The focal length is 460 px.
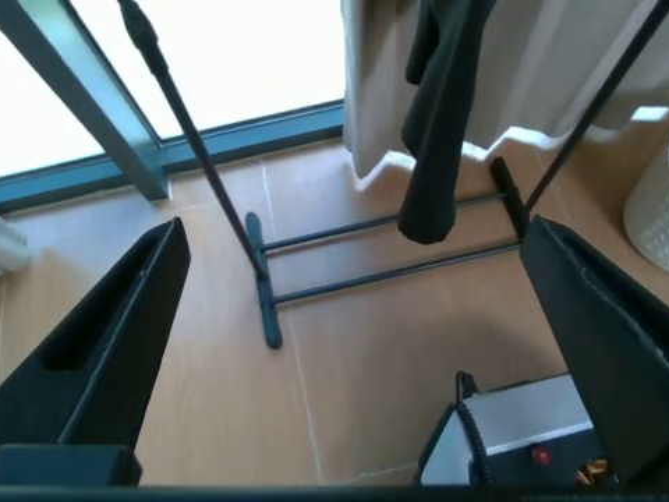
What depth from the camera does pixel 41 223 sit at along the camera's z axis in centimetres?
144.9

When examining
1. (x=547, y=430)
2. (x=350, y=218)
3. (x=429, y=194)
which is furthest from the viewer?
(x=350, y=218)

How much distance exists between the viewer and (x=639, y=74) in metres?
1.222

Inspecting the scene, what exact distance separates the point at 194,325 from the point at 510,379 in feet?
2.797

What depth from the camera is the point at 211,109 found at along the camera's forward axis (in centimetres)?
138.8

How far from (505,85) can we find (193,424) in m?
1.172

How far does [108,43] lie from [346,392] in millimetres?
1058

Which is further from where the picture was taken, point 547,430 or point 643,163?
point 643,163

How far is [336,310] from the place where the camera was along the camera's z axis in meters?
1.261

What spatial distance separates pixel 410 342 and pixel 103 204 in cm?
105.8

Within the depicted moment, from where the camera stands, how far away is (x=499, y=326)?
1218 millimetres

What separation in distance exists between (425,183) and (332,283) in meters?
0.792

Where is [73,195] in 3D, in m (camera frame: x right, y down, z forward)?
(-0.845, -0.178, 1.452)

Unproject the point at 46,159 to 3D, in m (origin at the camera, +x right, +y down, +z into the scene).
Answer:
(-0.905, -0.287, 1.407)

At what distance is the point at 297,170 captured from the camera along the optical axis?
144.2 cm

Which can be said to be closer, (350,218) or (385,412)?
(385,412)

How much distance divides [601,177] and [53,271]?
1690mm

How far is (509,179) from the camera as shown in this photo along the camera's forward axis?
4.447 ft

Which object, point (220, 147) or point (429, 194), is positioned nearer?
point (429, 194)

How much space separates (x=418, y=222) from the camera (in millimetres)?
576

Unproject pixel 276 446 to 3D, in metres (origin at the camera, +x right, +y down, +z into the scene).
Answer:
(-0.143, 0.485, 1.123)

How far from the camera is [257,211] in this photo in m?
1.394

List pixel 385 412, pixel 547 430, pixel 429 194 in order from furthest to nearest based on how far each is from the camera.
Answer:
1. pixel 385 412
2. pixel 547 430
3. pixel 429 194
